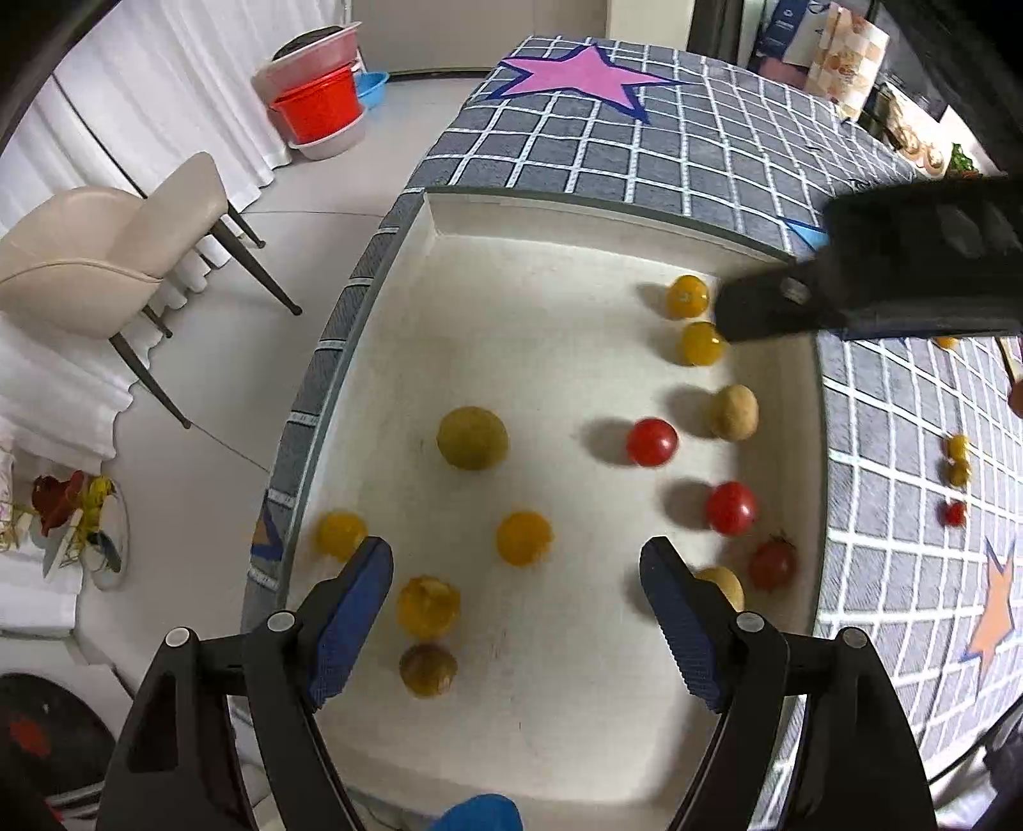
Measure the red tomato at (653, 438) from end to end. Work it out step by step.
Real size: about 2.0 cm
Edge pixels: (640, 465), (662, 420)
Size in the image = sqrt((662 - 640)^2 + (465 - 420)^2) = 50 px
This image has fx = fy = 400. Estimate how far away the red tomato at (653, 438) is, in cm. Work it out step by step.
Depth = focal length * real size / size in the image = 400 * 2.0 / 50 = 16.0 cm
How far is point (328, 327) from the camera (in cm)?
19.9
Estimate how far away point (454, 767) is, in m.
0.128
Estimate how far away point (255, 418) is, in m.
0.799
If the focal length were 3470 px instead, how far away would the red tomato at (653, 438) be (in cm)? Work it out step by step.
Depth = focal length * real size / size in the image = 3470 * 2.0 / 50 = 138.8 cm
